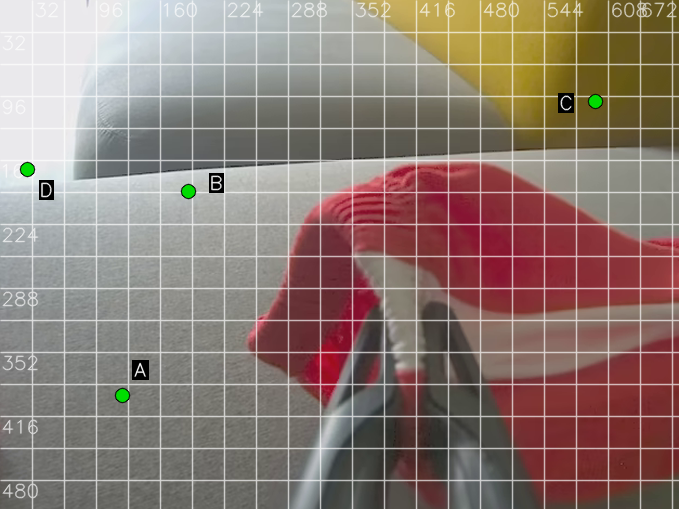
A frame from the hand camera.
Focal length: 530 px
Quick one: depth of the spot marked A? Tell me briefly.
Roughly 0.270 metres.

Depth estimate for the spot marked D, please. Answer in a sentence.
That's 1.126 metres.

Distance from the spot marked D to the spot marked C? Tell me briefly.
Estimated: 1.071 metres.

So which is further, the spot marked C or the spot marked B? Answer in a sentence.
The spot marked C is farther.

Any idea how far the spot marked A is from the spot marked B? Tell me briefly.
~0.198 metres

